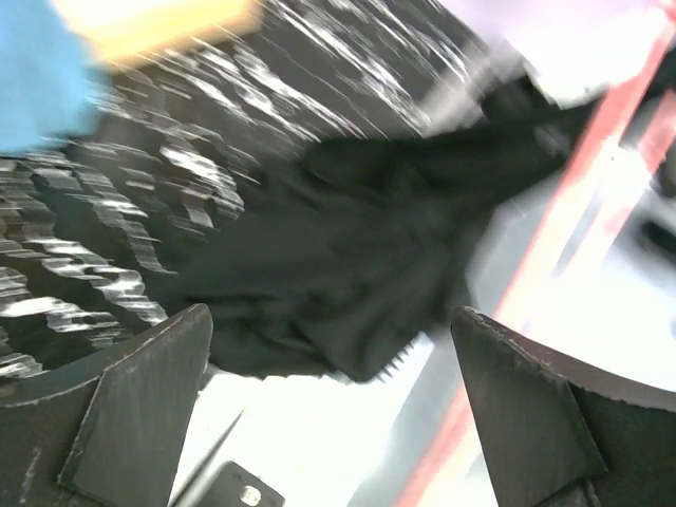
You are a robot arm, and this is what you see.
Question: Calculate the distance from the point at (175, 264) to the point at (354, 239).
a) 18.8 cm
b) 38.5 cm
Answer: a) 18.8 cm

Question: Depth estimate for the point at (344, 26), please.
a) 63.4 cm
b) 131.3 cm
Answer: a) 63.4 cm

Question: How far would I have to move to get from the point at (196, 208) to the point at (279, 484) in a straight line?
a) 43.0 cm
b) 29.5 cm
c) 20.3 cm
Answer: b) 29.5 cm

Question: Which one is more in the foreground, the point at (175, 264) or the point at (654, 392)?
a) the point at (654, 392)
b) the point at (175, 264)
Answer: a) the point at (654, 392)

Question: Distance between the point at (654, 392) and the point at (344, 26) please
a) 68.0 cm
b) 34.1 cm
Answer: a) 68.0 cm

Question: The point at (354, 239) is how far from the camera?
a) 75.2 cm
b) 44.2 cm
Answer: b) 44.2 cm

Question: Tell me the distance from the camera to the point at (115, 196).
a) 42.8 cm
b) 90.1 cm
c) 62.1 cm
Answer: a) 42.8 cm

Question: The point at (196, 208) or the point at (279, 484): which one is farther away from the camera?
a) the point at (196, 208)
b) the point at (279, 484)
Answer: a) the point at (196, 208)

